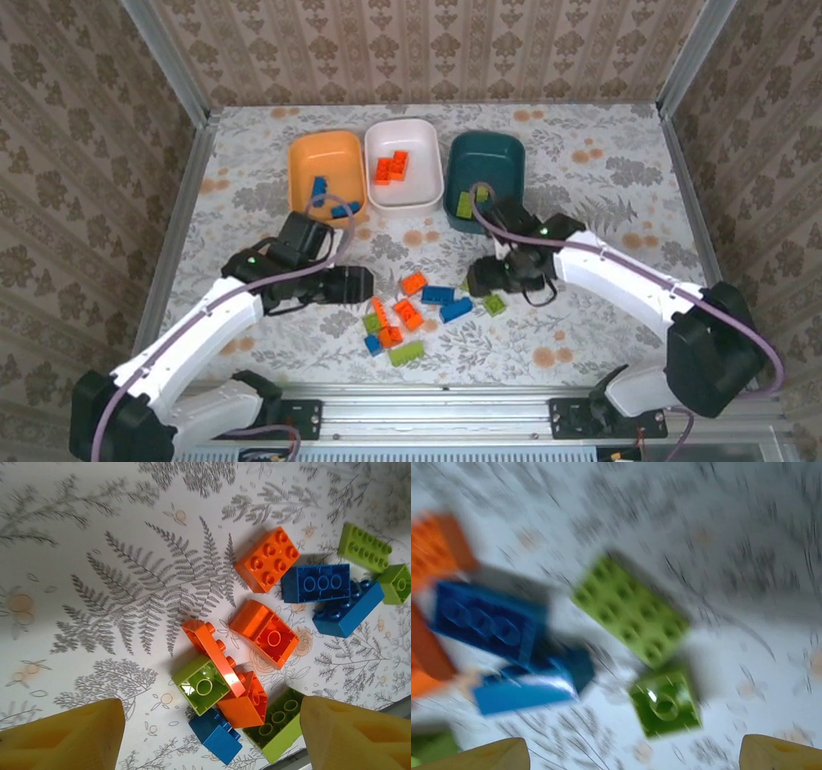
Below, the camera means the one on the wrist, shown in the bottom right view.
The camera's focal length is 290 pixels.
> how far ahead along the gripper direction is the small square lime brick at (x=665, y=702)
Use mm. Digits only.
55
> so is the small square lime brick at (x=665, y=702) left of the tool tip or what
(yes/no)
No.
